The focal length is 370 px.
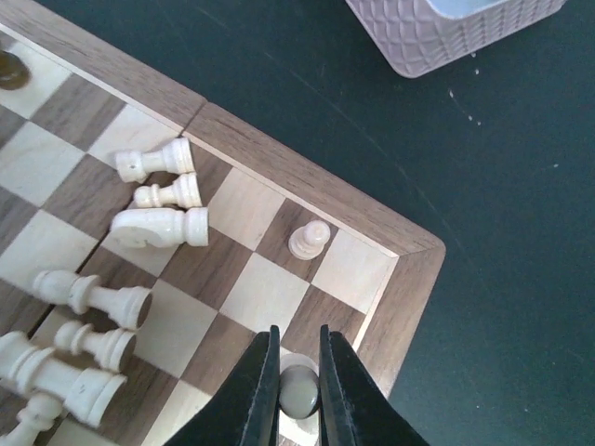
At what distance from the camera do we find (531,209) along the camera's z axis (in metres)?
0.231

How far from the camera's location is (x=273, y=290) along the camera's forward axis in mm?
164

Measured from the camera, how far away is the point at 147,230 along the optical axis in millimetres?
145

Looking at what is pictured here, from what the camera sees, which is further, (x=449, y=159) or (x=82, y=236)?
(x=449, y=159)

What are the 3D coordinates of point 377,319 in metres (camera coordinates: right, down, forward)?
(0.037, 0.044, 0.170)

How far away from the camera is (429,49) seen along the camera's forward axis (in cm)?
21.4

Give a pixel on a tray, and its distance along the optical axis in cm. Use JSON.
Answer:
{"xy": [438, 37], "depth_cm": 20.4}

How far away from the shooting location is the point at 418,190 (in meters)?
0.219

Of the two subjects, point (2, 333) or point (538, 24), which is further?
point (538, 24)

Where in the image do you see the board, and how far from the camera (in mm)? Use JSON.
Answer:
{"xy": [279, 167], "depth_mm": 179}

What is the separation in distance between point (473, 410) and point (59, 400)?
193 mm

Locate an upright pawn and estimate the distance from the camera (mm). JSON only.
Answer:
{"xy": [310, 240], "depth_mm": 146}

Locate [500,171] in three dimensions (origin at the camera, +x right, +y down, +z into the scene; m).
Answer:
(0.130, -0.035, 0.234)

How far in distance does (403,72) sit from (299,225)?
5.32 inches

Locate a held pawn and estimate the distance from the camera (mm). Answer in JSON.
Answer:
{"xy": [299, 391], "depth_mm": 89}

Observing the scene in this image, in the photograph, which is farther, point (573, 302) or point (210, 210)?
point (573, 302)

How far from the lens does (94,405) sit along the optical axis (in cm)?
12.6

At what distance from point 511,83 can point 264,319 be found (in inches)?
9.37

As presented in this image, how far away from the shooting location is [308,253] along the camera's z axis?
162 mm

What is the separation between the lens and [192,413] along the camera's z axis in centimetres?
14.6

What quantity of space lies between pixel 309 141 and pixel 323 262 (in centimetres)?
7.9
